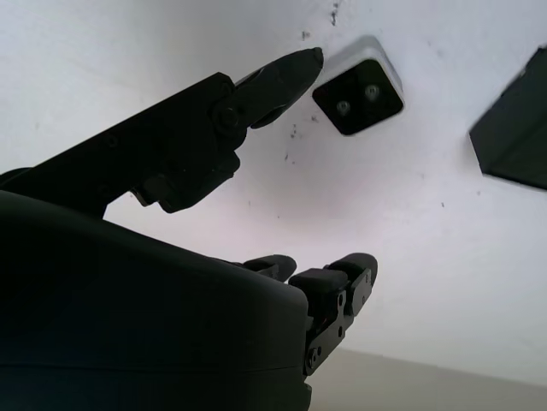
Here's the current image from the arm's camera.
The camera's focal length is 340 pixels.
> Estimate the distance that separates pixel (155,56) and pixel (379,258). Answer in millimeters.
285 millimeters
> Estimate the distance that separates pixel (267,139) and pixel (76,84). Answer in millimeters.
141 millimeters
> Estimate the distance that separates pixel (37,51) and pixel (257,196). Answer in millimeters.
190 millimeters
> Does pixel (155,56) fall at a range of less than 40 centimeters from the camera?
yes
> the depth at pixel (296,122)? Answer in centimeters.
23.3 centimeters
